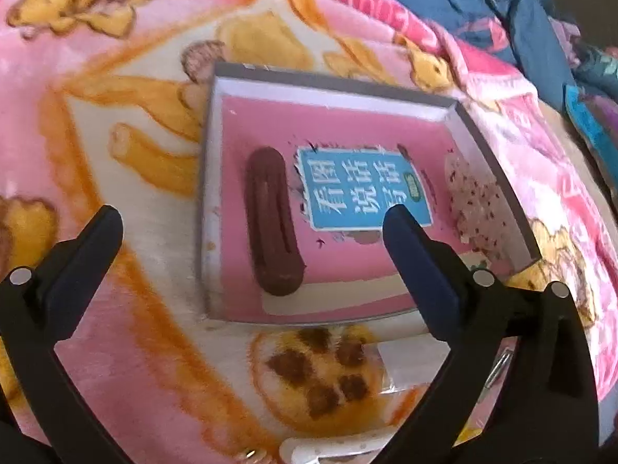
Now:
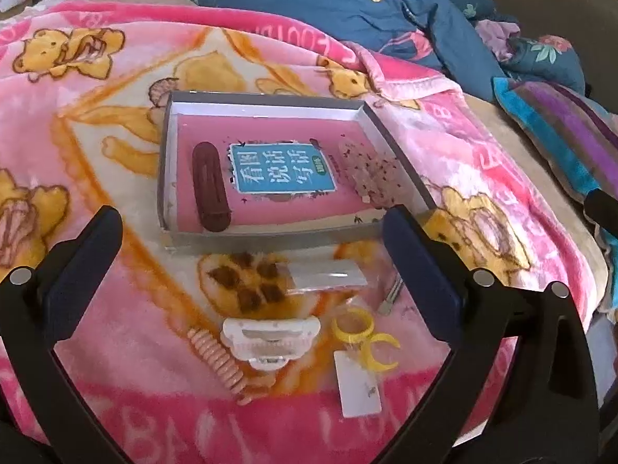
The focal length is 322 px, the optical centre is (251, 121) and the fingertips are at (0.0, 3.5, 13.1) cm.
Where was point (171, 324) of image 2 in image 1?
[211, 439]
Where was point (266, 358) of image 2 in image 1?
out of view
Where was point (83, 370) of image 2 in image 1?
out of view
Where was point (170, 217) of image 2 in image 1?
[210, 268]
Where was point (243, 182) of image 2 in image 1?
[318, 212]
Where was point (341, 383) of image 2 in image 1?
out of view
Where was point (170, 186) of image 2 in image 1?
[211, 214]
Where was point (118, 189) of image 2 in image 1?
[131, 212]
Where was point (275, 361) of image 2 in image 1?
out of view
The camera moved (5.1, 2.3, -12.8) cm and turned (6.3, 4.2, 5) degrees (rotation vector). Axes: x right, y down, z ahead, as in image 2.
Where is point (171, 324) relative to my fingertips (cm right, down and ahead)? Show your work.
Match in image 1: (211, 439)
Lens distortion: too large to triangulate
Depth by eye ~ 21.7 cm
Right of the camera ~ -6.4 cm
Down from the camera ~ 16.4 cm
From the fingertips = (right, down, depth) - fingertips = (-6.4, 16.4, 21.7) - (0.0, 3.5, 13.1) = (-6.4, 12.9, 8.6) cm
Is that point where the fingertips would close? no
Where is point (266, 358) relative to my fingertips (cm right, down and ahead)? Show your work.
Match in image 1: out of view, so can't triangulate
Depth by eye ~ 19.6 cm
Right of the camera ~ 1.1 cm
Down from the camera ~ 18.0 cm
From the fingertips = (right, down, depth) - fingertips = (1.1, 18.0, 19.6) - (0.0, 3.5, 13.1) = (1.1, 14.5, 6.5) cm
Is that point where the fingertips would close? no
